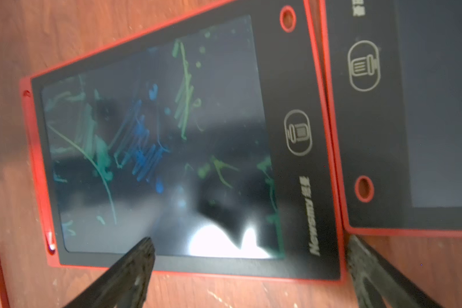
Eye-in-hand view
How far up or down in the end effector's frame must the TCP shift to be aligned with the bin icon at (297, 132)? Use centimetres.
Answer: 4.8 centimetres up
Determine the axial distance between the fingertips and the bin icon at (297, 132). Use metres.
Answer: 0.024 metres
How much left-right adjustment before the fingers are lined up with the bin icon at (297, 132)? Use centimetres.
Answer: 2.1 centimetres right
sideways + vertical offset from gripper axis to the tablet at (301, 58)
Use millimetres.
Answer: 22 millimetres right and 79 millimetres up
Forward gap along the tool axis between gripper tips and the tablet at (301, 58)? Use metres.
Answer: 0.037 metres
